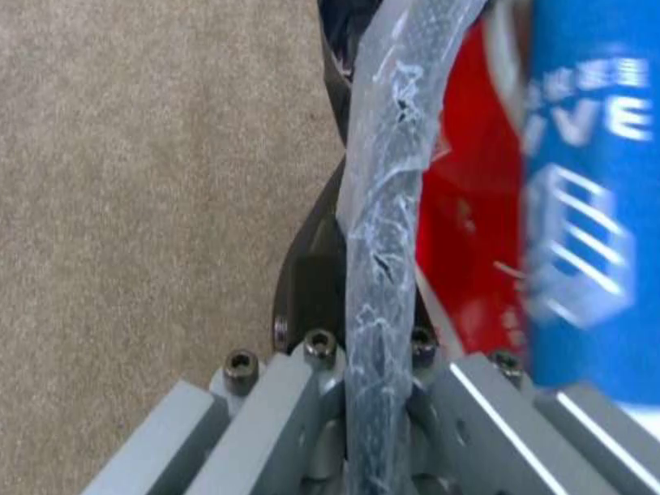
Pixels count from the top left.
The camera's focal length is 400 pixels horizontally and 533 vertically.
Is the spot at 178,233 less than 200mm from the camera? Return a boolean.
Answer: false
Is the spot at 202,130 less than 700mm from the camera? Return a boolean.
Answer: true
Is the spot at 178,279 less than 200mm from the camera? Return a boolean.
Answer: false
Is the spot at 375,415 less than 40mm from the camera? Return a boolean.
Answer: false
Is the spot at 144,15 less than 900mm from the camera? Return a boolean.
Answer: true
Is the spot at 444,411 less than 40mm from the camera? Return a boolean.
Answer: false
